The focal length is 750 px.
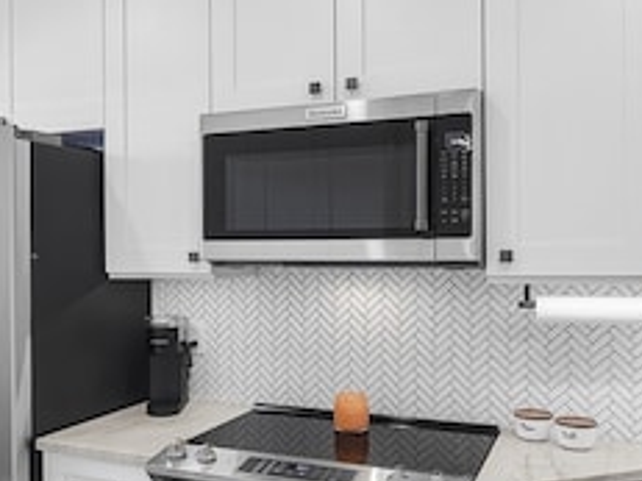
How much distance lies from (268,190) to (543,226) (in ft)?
2.42

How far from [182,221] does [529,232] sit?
3.39 ft

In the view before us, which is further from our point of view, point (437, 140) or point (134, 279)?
point (134, 279)

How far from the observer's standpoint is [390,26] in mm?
2129

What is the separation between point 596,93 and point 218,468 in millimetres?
1317

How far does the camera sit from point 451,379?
7.70ft

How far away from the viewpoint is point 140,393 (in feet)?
8.56

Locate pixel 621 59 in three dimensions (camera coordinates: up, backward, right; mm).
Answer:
(426, -1914, 699)

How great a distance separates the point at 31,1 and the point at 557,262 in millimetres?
1917

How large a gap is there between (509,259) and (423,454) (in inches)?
21.9

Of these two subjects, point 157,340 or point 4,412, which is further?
point 157,340

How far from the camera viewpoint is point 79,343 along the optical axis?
231 cm

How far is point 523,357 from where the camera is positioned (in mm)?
2270

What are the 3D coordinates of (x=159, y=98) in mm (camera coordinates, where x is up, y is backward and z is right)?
(447, -2377, -528)

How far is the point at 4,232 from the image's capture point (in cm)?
207

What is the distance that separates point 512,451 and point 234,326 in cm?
101

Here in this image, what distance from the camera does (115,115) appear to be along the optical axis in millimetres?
2439

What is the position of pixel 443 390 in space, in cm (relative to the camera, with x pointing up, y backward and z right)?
(-47, -235, 36)

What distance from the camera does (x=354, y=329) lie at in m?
2.45

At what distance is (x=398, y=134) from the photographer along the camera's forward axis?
2.02 metres

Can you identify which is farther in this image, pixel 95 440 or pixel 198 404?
pixel 198 404
